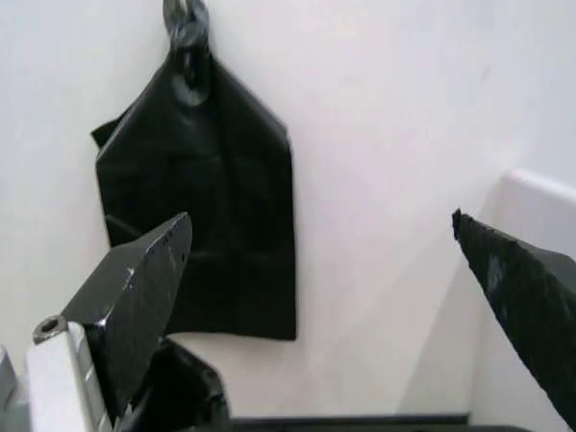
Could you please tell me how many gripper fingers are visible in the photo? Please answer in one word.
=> Two
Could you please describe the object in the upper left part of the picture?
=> It is a black, flexible-looking sheet or pouch that is gathered to a narrow point at the top.
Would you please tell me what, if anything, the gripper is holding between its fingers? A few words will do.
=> Nothing, the gripper is open.
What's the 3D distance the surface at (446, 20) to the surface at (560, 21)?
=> The 3D distance between the surface at (446, 20) and the surface at (560, 21) comes to 6.6 inches.
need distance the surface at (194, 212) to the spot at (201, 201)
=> The real-world distance between the surface at (194, 212) and the spot at (201, 201) is approximately 0.7 inches.
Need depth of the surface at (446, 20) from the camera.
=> Relative to the camera, the surface at (446, 20) sits at a depth of 18.2 inches.
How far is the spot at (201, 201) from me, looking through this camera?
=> The estimated depth of the spot at (201, 201) from the camera is 19.3 inches.
